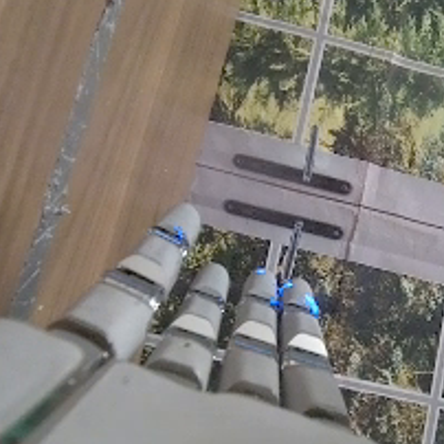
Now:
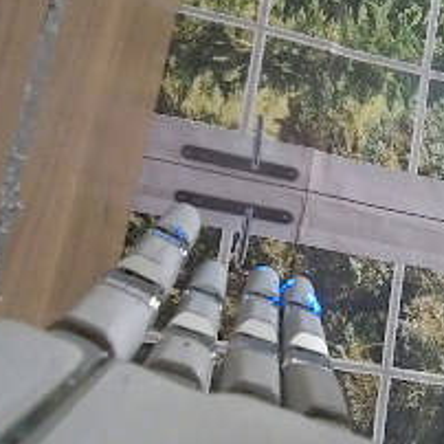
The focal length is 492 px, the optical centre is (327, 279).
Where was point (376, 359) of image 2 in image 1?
[425, 388]
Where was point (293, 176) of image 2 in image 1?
[346, 190]
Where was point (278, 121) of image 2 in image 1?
[332, 133]
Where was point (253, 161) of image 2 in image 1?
[305, 173]
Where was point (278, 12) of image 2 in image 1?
[338, 20]
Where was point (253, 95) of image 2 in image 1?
[309, 105]
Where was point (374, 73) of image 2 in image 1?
[436, 86]
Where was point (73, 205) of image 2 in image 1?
[121, 211]
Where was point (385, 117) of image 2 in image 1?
out of view
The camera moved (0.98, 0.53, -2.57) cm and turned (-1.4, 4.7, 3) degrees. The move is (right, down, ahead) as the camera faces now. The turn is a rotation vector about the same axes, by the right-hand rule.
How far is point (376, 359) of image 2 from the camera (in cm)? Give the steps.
Same point in image 1: (425, 388)
Lens distortion: small, but non-square pixels can throw off triangulation
Estimated depth ≈ 54.8 cm
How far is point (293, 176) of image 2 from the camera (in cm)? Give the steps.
Same point in image 1: (346, 190)
Lens distortion: small, but non-square pixels can throw off triangulation
Estimated depth ≈ 53.9 cm
